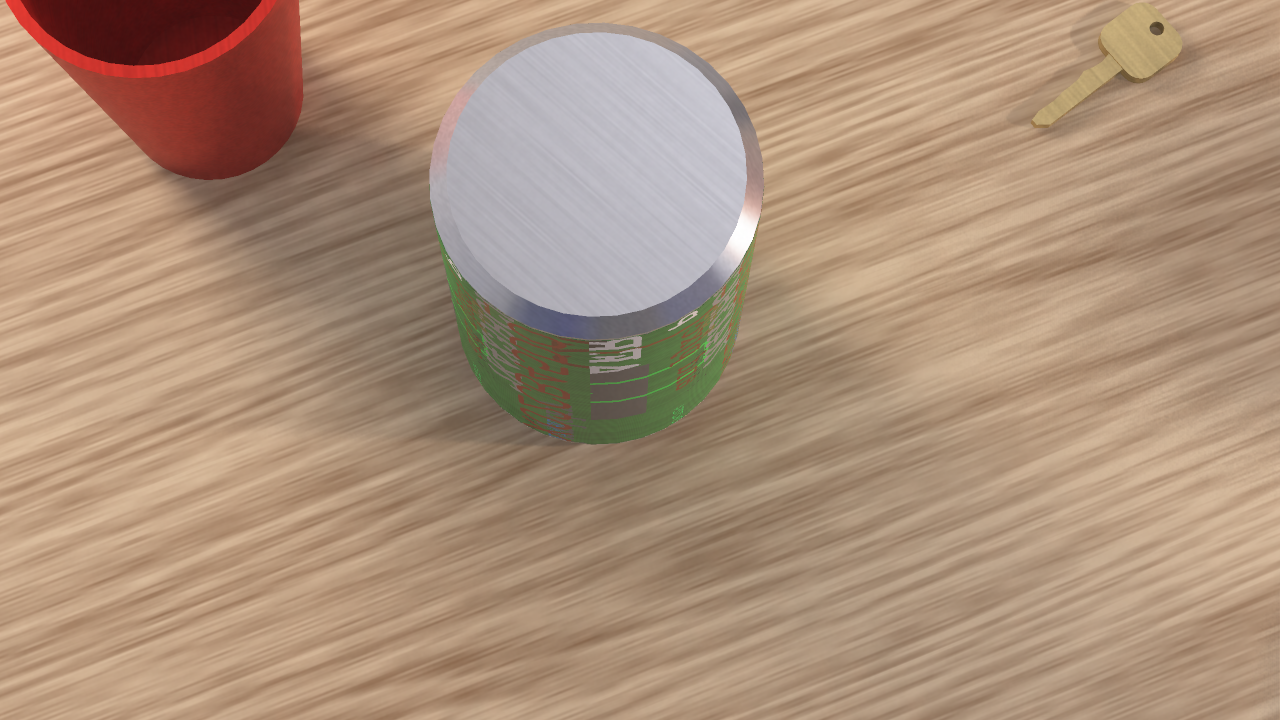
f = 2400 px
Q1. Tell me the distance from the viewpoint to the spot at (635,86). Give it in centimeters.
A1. 53.2

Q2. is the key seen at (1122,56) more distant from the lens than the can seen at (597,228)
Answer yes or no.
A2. yes

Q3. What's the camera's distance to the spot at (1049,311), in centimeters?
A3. 63.5

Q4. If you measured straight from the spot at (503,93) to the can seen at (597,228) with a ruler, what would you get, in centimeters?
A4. 3.8

